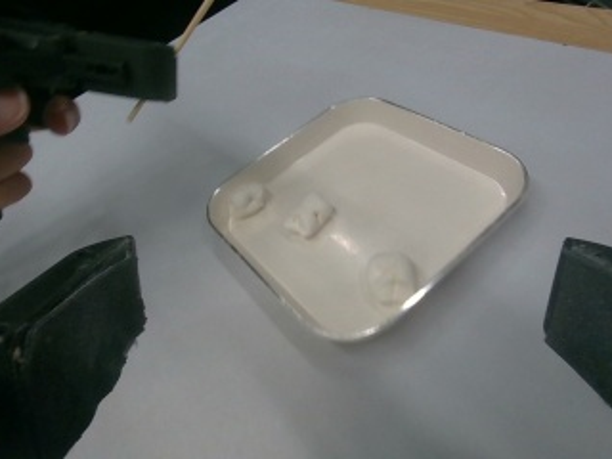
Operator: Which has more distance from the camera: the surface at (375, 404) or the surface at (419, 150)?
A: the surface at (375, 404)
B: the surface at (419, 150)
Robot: B: the surface at (419, 150)
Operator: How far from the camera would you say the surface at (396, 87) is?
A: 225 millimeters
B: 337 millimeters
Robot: B: 337 millimeters
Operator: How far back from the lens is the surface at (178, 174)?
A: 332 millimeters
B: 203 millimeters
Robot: A: 332 millimeters
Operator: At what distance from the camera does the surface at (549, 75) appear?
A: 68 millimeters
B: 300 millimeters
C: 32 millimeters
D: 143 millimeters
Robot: B: 300 millimeters
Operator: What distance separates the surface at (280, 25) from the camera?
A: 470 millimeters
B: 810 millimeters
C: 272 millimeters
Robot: A: 470 millimeters
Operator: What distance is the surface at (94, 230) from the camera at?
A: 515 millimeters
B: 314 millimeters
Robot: B: 314 millimeters
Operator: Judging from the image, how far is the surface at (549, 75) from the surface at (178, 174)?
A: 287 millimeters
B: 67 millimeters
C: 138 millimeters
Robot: A: 287 millimeters
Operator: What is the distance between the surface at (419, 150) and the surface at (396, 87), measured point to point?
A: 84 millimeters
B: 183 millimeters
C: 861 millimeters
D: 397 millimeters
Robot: A: 84 millimeters
